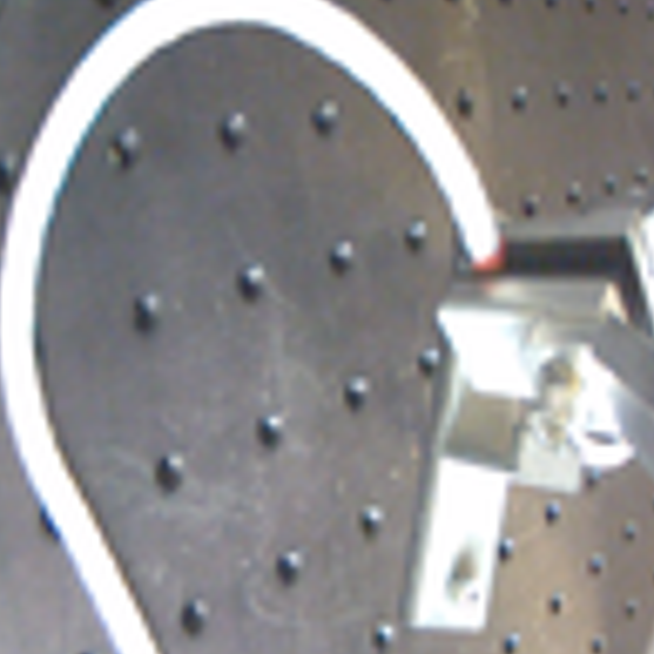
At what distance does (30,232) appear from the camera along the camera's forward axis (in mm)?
104

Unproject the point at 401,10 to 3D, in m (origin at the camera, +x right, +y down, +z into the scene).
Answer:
(0.019, -0.060, 0.172)

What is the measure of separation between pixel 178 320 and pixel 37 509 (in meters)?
0.039

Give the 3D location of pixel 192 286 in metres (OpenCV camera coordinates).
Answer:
(-0.027, -0.006, 0.139)

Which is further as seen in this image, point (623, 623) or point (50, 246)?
point (623, 623)

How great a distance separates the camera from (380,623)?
17.0 centimetres

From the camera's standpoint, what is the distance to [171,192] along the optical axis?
0.446 feet

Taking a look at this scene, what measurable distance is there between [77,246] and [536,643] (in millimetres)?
165

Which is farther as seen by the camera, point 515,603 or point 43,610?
point 515,603

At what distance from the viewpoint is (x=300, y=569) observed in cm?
15.5

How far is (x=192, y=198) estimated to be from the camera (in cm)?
13.9

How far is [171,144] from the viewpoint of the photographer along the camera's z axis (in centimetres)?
13.6

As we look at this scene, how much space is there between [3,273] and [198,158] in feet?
0.141

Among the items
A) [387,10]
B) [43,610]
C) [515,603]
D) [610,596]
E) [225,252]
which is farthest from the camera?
[610,596]

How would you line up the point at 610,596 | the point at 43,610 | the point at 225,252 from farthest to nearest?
the point at 610,596 > the point at 225,252 > the point at 43,610

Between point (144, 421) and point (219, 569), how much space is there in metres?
0.029

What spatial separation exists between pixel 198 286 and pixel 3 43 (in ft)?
0.171

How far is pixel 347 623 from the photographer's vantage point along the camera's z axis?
0.164 m

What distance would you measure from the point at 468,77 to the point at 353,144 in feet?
0.147

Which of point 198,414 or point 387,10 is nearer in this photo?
point 198,414

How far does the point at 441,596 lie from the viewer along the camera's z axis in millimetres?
179

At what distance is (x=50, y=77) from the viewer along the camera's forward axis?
0.120 metres

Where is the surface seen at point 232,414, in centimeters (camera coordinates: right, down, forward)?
(-1.9, 1.4, 14.5)
